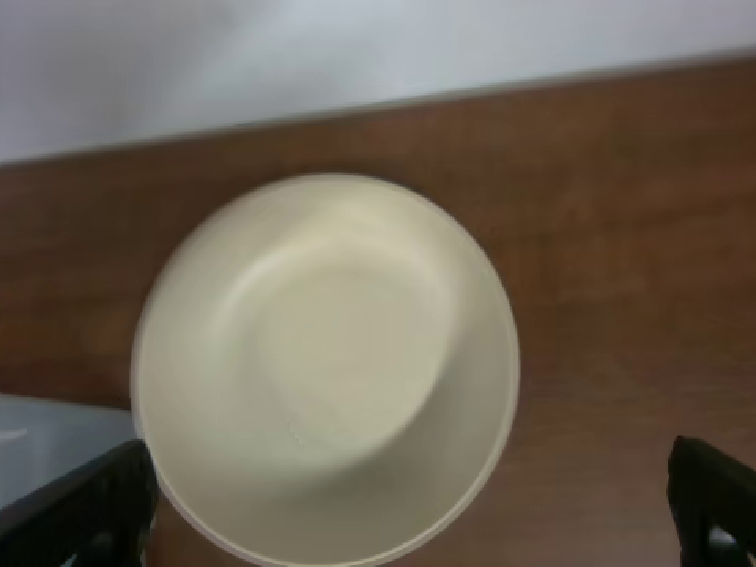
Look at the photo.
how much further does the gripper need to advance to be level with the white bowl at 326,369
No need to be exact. It's 19 cm.
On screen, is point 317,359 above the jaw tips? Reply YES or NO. YES.
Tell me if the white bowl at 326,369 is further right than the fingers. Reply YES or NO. NO
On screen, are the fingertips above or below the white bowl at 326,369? In the picture, the fingertips are below the white bowl at 326,369.
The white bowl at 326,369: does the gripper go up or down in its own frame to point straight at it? Go down.
